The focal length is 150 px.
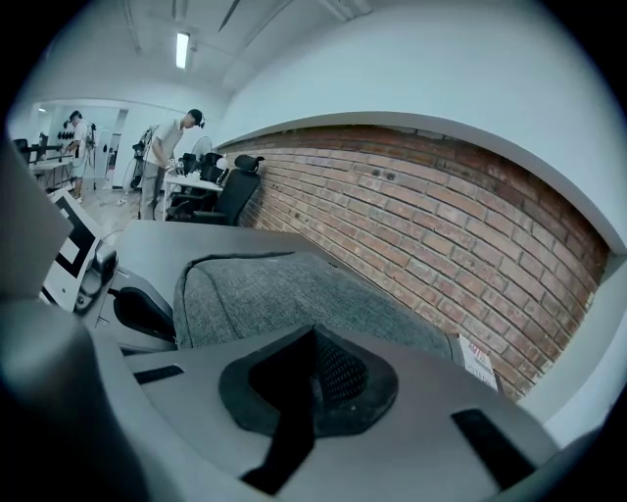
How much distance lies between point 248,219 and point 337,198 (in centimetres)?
103.4

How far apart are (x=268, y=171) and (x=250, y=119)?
89.2 centimetres

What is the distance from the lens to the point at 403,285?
0.522 m

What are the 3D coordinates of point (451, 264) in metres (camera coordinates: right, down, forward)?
(0.478, 0.043, 0.408)

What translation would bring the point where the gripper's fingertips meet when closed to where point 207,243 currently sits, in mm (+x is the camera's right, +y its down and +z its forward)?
(-313, -78, 281)

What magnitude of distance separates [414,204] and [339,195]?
0.357 metres

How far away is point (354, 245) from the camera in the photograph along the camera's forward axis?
2.185 ft

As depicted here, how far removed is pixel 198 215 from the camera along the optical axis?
0.756 metres

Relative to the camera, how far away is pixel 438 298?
0.431 metres

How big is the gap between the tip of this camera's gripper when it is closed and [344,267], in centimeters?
57.1

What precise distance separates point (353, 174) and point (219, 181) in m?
1.591

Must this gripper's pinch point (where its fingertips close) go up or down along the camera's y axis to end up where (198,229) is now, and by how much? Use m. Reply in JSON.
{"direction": "up", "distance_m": 0.129}

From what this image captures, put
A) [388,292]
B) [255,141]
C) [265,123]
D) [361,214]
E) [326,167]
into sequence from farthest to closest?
[255,141], [265,123], [326,167], [361,214], [388,292]

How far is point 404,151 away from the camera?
0.496 metres

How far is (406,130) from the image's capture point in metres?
0.475

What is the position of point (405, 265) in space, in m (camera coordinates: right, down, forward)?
(0.351, 0.051, 0.518)

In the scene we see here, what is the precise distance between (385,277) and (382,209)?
0.938ft

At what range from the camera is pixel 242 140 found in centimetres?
172.6

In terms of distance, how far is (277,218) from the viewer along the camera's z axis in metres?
1.061

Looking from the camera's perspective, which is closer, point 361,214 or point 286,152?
point 361,214

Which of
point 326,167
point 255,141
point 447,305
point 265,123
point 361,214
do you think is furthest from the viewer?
point 255,141

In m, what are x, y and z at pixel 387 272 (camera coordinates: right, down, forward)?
(0.298, 0.082, 0.564)

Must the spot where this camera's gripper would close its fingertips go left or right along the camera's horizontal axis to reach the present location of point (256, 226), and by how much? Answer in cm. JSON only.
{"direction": "left", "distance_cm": 51.9}

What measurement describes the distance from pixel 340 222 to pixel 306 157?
529 mm

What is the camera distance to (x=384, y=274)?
572mm

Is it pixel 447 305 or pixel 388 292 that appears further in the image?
pixel 388 292

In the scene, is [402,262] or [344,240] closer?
[402,262]
